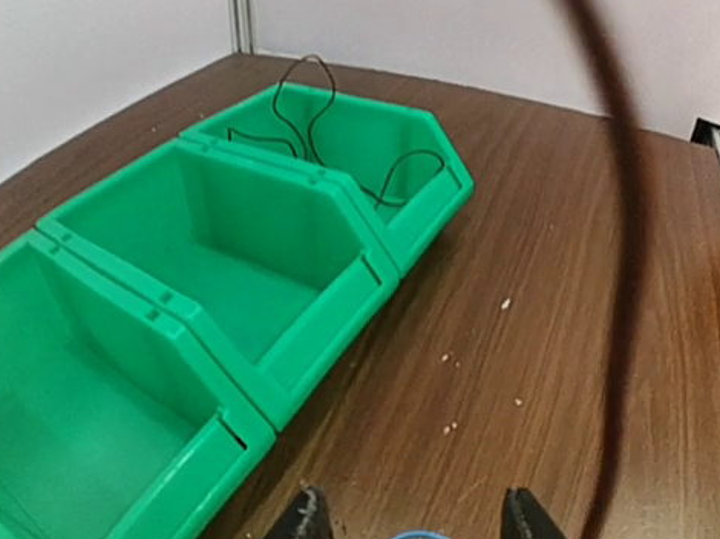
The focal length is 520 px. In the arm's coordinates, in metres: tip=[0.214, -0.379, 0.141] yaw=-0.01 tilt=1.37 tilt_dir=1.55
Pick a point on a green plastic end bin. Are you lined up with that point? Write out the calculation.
Green plastic end bin: at (368, 141)
Spot straight below the gripper: below the image
Offset right in the image ≈ -0.033 m
Offset up in the image ≈ 0.323 m
Image right, in the arm's axes = (cos(yaw), sin(yaw)) = (cos(-0.01), sin(-0.01)) = (1.000, -0.010)
Image up, in the arm's axes = (-sin(yaw), cos(yaw)) = (0.010, 1.000)
Move = offset right * image right + offset up * image up = -0.033 * (1.000, -0.010) + 0.323 * (0.010, 1.000) = (-0.030, 0.323) m
Goal = tip + move = (0.214, -0.379) + (-0.030, 0.323) = (0.184, -0.056) m
Length of the move = sqrt((-0.030)^2 + 0.323^2) = 0.324 m
Lined up (within 0.02 m)? 0.324 >= 0.02, so no
